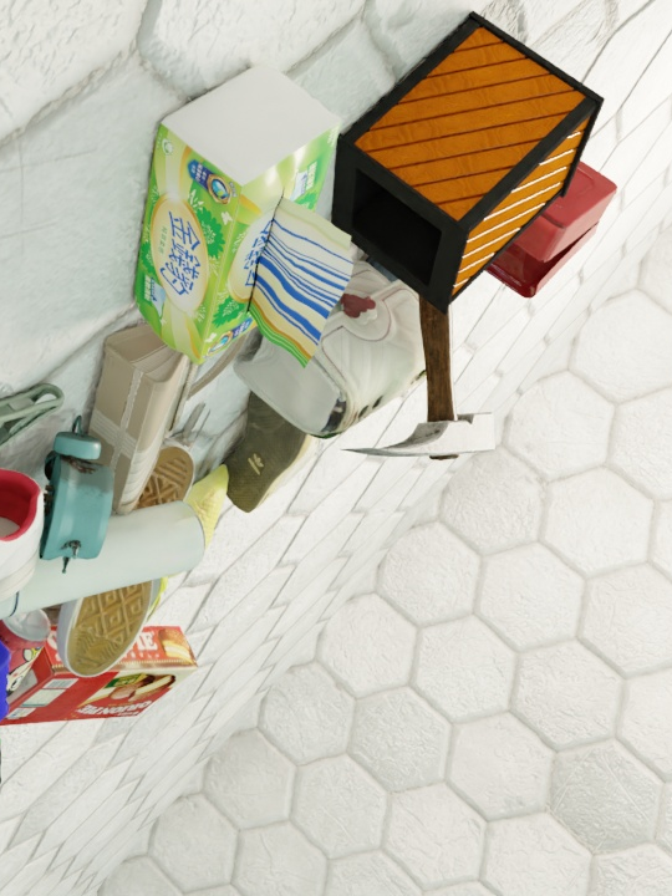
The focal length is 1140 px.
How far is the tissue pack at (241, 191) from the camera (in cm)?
80.1
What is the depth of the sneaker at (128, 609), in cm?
109.9
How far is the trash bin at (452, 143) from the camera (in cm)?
100.7
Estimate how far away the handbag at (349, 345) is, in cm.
113.9
